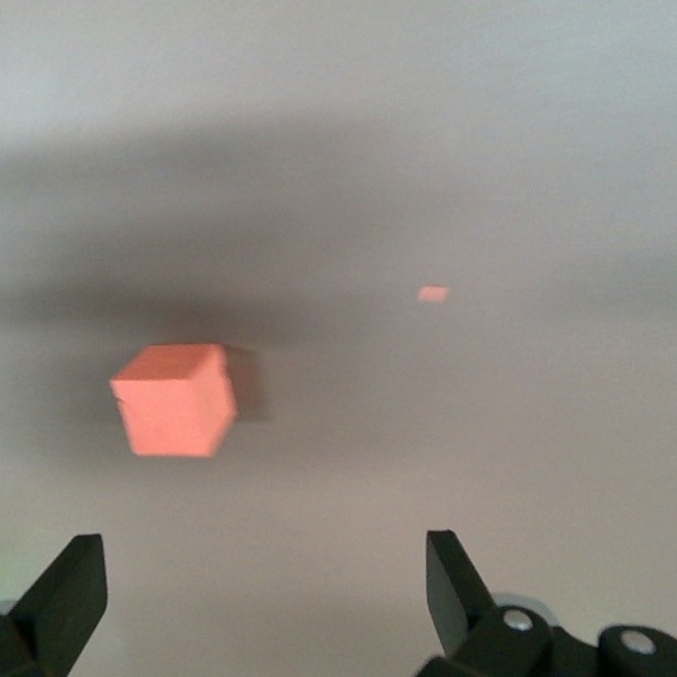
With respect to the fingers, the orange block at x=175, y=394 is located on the left.
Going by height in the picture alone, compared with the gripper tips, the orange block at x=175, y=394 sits higher.
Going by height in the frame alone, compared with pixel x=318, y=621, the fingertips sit higher.
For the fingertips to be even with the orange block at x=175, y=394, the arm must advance 20.3 cm.
